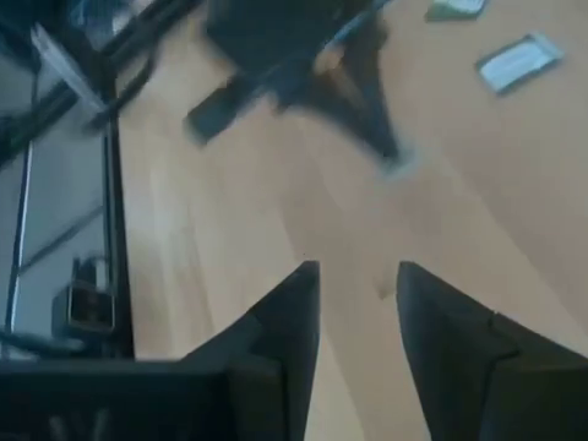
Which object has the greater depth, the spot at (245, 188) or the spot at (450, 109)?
the spot at (245, 188)
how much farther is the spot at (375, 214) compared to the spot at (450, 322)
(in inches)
9 inches
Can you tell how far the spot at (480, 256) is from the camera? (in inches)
10 inches
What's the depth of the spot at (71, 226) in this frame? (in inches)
21 inches
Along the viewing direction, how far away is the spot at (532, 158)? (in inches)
10 inches
